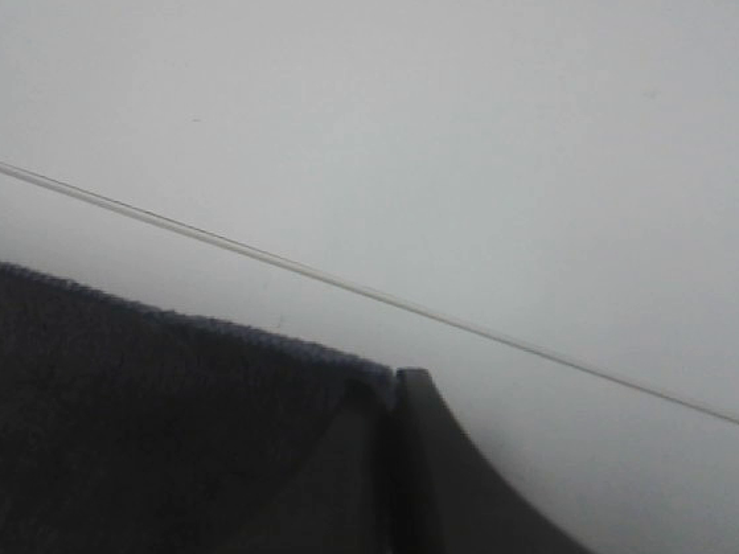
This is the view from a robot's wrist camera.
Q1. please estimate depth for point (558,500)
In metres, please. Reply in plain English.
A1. Point (558,500) appears at a camera distance of 0.16m.

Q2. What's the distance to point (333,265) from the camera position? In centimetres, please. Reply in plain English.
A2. From the viewpoint of this photo, point (333,265) is 20cm away.

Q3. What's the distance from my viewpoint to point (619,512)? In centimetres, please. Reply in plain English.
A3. The camera sees point (619,512) at a depth of 16cm.

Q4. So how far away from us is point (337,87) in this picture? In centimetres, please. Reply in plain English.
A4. The z-distance from the camera to point (337,87) is 23cm.

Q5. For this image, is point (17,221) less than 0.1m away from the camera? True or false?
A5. false

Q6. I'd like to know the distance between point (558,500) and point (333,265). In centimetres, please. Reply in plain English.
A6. The actual distance between point (558,500) and point (333,265) is close to 9cm.

